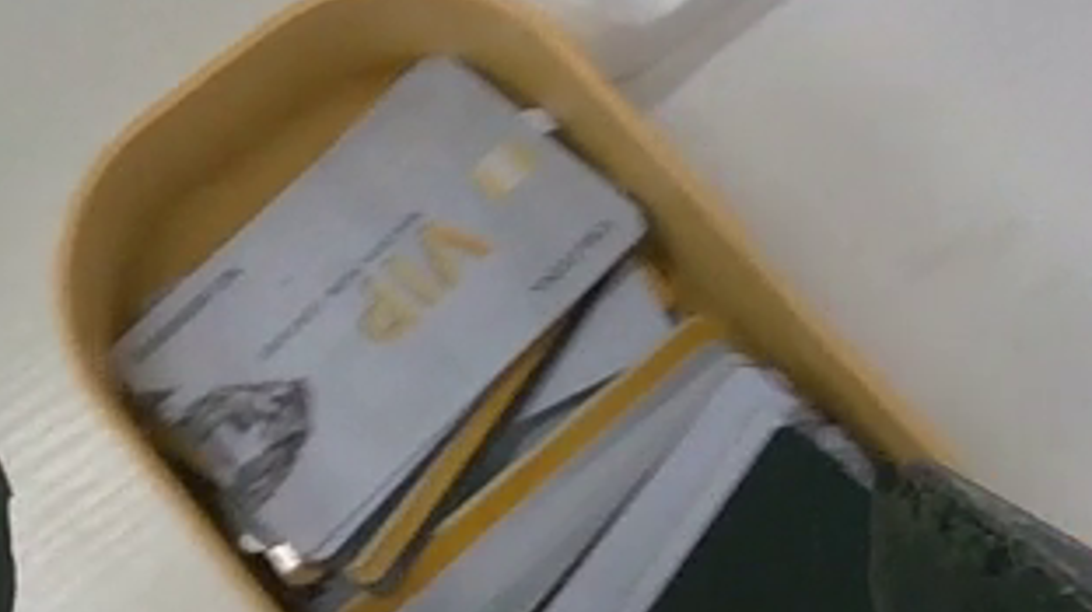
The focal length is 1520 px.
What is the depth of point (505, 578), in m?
0.259
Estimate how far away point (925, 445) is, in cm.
24.8
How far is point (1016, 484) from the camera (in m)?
0.286
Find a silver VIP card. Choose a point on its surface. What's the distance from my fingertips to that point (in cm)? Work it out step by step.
Where the fingertips would meet: at (435, 487), depth ≈ 15.0 cm
Silver VIP card: at (330, 344), depth ≈ 27.0 cm
Forward = object depth − fingertip depth = 27.0 − 15.0 = 12.0 cm
Right of the fingertips ≈ -2.0 cm
Down from the fingertips ≈ -1.2 cm
Total distance = √(forward² + right² + down²) = √(12.0² + (-2.0)² + (-1.2)²) = 12.2 cm
